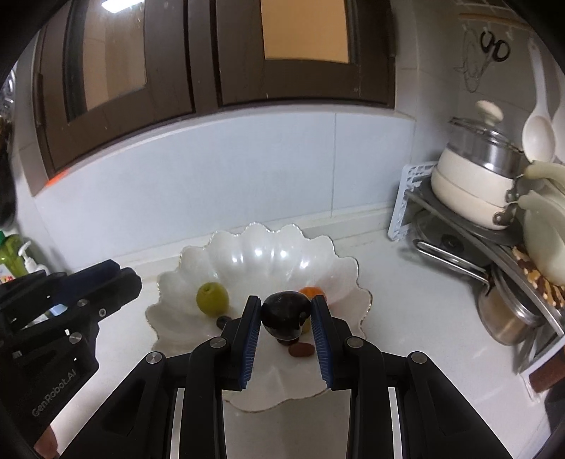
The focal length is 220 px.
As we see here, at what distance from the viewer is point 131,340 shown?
0.856 feet

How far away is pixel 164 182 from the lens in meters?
0.288

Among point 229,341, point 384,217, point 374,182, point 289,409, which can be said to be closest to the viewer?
point 229,341

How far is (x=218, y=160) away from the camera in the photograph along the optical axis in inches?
11.64

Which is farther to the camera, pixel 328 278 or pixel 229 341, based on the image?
pixel 328 278

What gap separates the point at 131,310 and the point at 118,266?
265mm

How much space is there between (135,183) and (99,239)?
5.80 inches

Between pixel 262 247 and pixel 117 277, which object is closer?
pixel 117 277

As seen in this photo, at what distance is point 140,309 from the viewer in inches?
12.24

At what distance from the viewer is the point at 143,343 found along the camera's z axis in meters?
0.261

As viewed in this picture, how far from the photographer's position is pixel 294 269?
347 mm

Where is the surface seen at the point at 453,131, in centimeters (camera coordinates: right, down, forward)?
(26.3, -17.4, 23.0)

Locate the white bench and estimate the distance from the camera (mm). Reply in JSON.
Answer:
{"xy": [416, 307], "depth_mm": 292}

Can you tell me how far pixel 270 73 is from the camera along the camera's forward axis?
284 millimetres

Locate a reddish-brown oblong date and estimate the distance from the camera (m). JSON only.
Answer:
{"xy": [302, 350], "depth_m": 0.237}

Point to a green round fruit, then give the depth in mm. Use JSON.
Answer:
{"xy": [212, 298], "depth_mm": 276}

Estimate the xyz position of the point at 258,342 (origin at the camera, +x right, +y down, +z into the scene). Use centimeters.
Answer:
(-3.6, 13.2, 26.6)

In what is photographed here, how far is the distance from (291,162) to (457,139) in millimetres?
275

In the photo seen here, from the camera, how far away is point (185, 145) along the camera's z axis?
26.6 centimetres

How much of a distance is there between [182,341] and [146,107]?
0.371m
